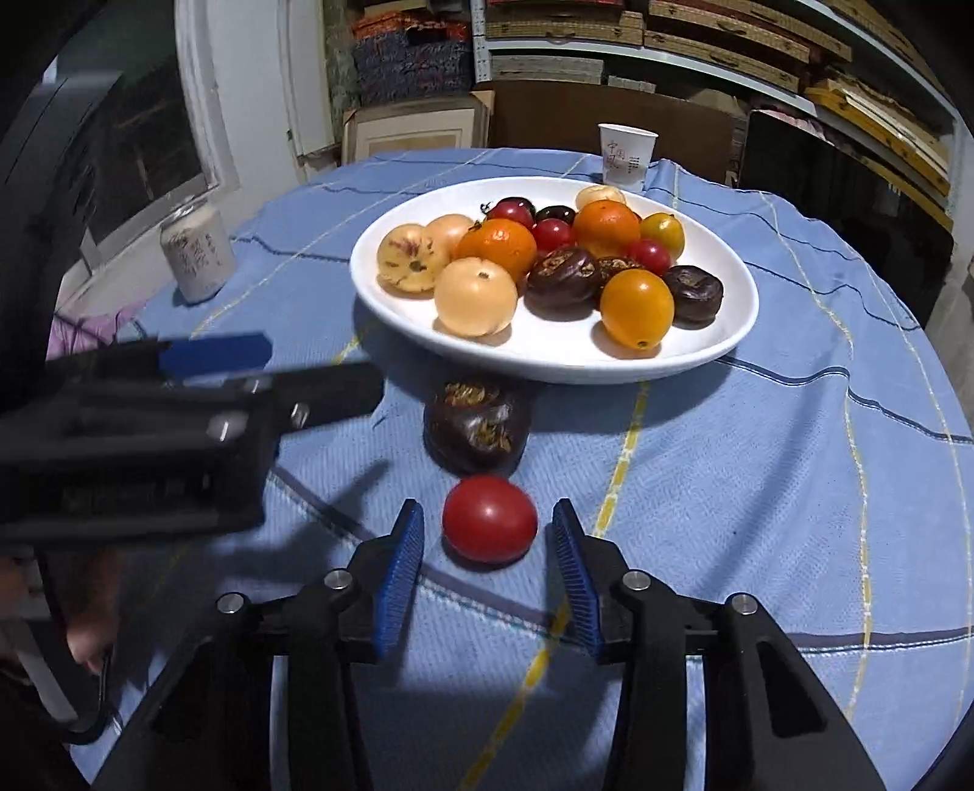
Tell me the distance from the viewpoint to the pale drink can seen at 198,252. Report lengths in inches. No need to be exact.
About 9 in
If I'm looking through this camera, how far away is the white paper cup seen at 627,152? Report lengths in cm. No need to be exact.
About 34 cm
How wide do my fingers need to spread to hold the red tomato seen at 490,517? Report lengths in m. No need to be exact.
About 0.03 m
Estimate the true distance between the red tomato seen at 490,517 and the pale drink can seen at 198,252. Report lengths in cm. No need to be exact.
About 33 cm
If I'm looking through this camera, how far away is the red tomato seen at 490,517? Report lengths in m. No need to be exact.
About 0.11 m
